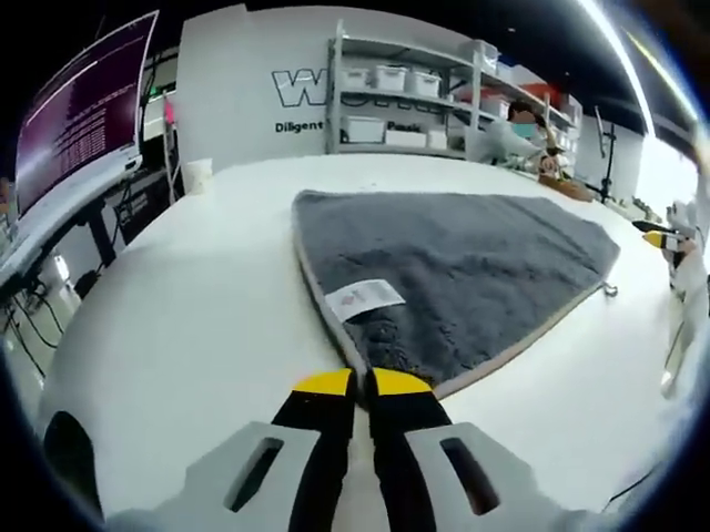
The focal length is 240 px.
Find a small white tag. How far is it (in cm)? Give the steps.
Pixel: (371, 294)
Edges: (331, 307), (393, 288)
Apparent span = sqrt((393 - 331)**2 + (307 - 288)**2) = 65 px
Physical span ~ 4.9 cm
Depth = focal length * physical span / apparent span = 240 * 4.9 / 65 = 18.1 cm
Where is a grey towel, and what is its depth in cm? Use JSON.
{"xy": [486, 270], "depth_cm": 21.0}
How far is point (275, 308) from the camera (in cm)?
17.1
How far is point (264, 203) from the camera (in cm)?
38.6
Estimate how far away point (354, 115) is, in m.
2.310
